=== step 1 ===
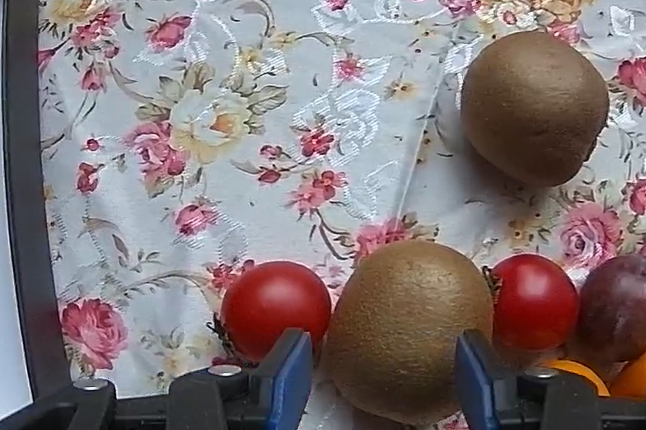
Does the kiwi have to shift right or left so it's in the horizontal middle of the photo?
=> Left
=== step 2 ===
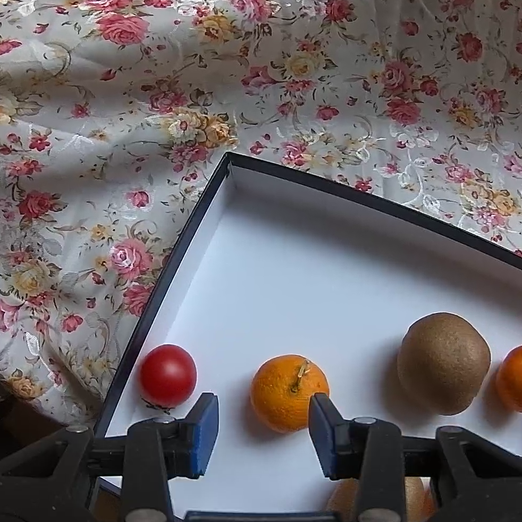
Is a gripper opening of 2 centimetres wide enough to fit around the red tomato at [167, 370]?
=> No
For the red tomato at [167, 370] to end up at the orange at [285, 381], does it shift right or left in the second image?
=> Right
